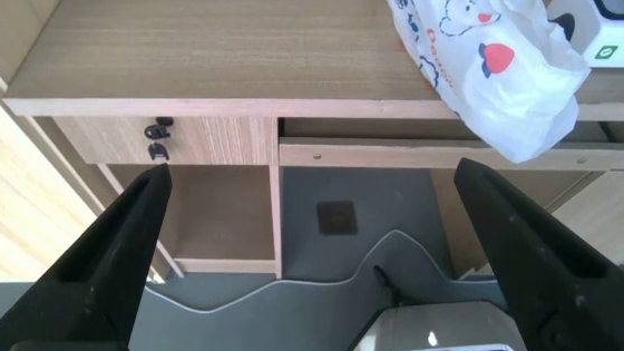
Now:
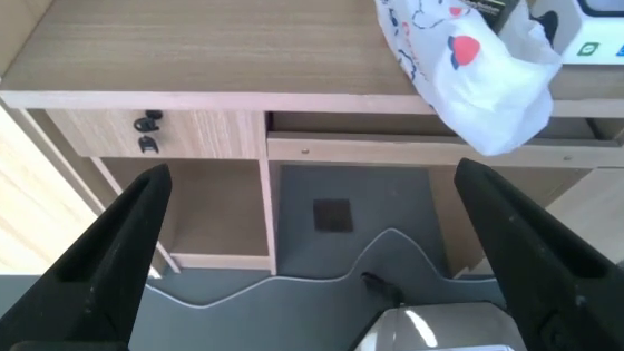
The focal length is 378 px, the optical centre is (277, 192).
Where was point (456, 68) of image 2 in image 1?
[487, 76]
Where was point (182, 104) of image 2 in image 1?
[193, 110]
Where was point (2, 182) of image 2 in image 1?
[6, 190]
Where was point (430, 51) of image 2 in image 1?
[459, 59]
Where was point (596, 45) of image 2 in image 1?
[614, 48]
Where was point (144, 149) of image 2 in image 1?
[154, 156]
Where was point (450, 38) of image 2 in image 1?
[481, 46]
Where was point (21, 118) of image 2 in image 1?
[28, 126]
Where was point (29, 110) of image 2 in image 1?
[36, 118]
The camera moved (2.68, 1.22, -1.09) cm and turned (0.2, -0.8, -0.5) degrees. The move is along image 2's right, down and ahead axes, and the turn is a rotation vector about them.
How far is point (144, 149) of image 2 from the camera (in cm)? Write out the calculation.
Match in image 1: (154, 156)
Lens distortion: small
Corrected for the turn = (154, 156) rotated by (-0.2, 0.8, 0.5) degrees = (160, 156)
Parallax in x = 160 - 144 = 16 px
Pixels from centre = 160 - 277 = -117 px
Depth = (focal length × move right - pixels from centre × move ahead) / parallax = (378 × 2.68 - (-117) × (-1.09)) / 16 = (1013.04 - 127.53) / 16 = 885.51 / 16 = 55.3 cm
